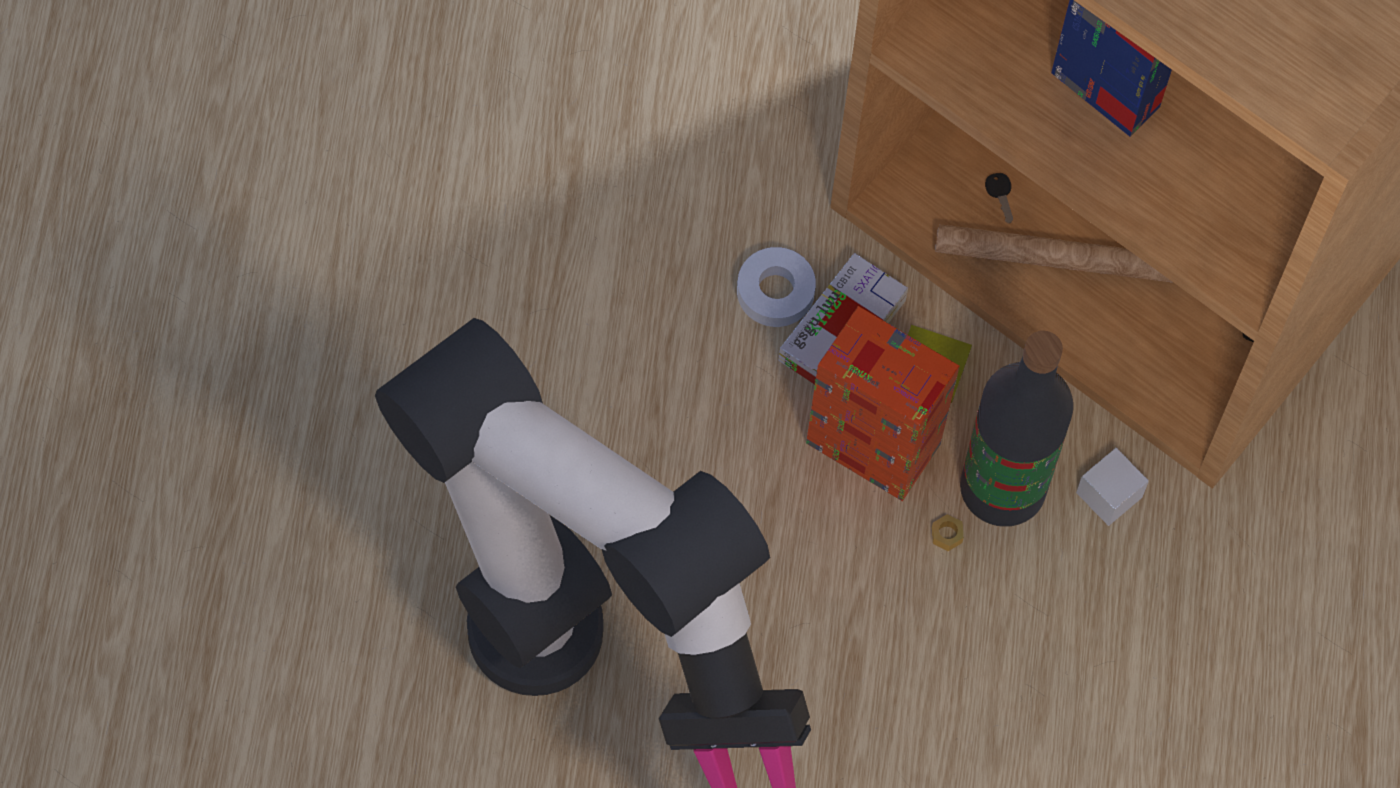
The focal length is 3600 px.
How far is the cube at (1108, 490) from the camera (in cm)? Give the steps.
True span: about 5.2 cm
Edges: (1091, 508), (1133, 465)
Apparent span = sqrt((1133 - 1091)^2 + (508 - 465)^2) = 60 px
Distance = focal length * true span / apparent span = 3600 * 5.2 / 60 = 312.0 cm
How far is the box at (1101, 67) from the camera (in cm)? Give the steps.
True span: about 9.8 cm
Edges: (1060, 38), (1158, 108)
Apparent span = sqrt((1158 - 1060)^2 + (108 - 38)^2) = 120 px
Distance = focal length * true span / apparent span = 3600 * 9.8 / 120 = 294.0 cm
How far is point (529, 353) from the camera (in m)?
3.171
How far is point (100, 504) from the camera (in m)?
3.104
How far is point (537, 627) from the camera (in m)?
2.933
